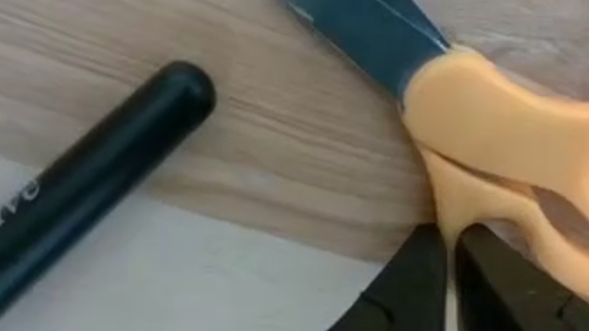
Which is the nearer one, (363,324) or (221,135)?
(363,324)

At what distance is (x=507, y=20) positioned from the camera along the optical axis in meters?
0.095

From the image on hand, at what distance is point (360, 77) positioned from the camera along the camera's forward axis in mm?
96

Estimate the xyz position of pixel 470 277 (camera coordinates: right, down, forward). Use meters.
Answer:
(0.027, 0.017, 0.083)

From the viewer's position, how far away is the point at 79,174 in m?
0.091

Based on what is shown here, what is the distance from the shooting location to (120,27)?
0.091m

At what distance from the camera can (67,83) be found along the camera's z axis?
9.3cm

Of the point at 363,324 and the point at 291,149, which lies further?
the point at 291,149

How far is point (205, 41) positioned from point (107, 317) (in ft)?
0.164

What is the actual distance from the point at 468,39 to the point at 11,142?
0.075m

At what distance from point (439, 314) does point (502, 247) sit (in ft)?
0.081

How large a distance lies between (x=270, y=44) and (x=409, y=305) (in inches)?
1.86

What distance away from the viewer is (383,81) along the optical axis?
0.311 ft

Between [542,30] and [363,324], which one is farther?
[542,30]

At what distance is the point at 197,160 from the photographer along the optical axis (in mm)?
98

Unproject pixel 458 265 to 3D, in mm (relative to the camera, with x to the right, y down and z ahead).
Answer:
(27, 16, 90)

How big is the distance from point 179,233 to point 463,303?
0.159 ft

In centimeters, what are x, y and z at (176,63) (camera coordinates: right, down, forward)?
(-1.8, -1.6, 9.1)

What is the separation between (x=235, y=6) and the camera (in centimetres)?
9.1

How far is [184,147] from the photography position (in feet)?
0.318

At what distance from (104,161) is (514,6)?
0.072 metres
